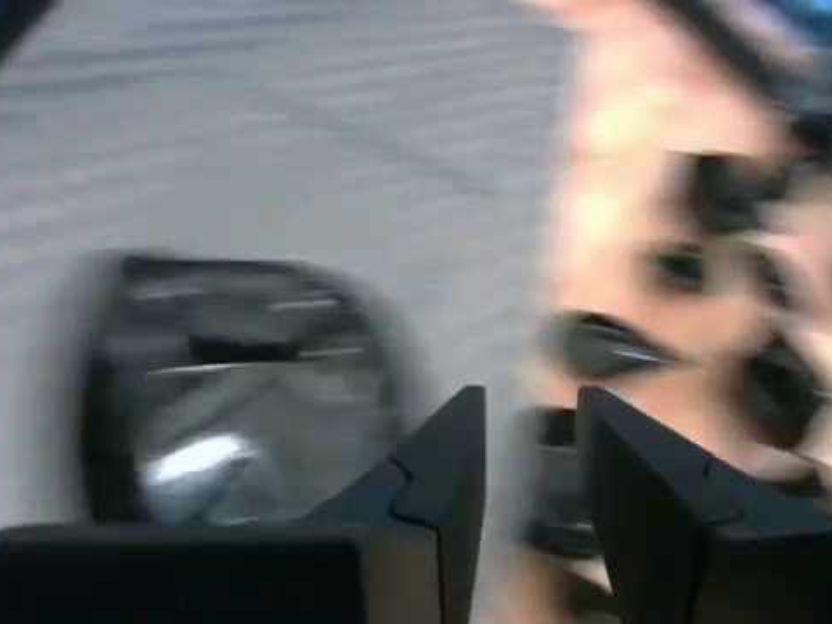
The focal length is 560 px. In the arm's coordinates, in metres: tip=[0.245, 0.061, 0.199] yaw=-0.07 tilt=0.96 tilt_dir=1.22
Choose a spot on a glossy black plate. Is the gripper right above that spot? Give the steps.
Glossy black plate: at (238, 382)
Where the gripper would land: (351, 565)
Gap right in the picture ≈ -0.070 m
Gap up in the picture ≈ 0.085 m
Picture right, in the arm's axes = (cos(yaw), sin(yaw)) = (cos(-0.07), sin(-0.07)) = (0.998, -0.070)
Picture up, in the arm's axes = (-sin(yaw), cos(yaw)) = (0.070, 0.998)
Move = gap right · picture right + gap up · picture up = -0.070 · (0.998, -0.070) + 0.085 · (0.070, 0.998) = (-0.064, 0.090) m
Goal = tip + move = (0.245, 0.061) + (-0.064, 0.090) = (0.181, 0.151) m
Length of the move = √((-0.064)² + 0.090²) = 0.110 m
Lined up (within 0.02 m)? 0.110 ≥ 0.02, so no
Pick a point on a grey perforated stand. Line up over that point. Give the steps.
Grey perforated stand: at (273, 141)
Where the gripper would land: (351, 565)
Gap right in the picture ≈ -0.085 m
Gap up in the picture ≈ 0.251 m
Picture right, in the arm's axes = (cos(yaw), sin(yaw)) = (cos(-0.07), sin(-0.07)) = (0.998, -0.070)
Picture up, in the arm's axes = (-sin(yaw), cos(yaw)) = (0.070, 0.998)
Move = gap right · picture right + gap up · picture up = -0.085 · (0.998, -0.070) + 0.251 · (0.070, 0.998) = (-0.067, 0.256) m
Goal = tip + move = (0.245, 0.061) + (-0.067, 0.256) = (0.178, 0.317) m
Length of the move = √((-0.067)² + 0.256²) = 0.265 m
Lined up before the move (within 0.02 m)? 0.265 ≥ 0.02, so no
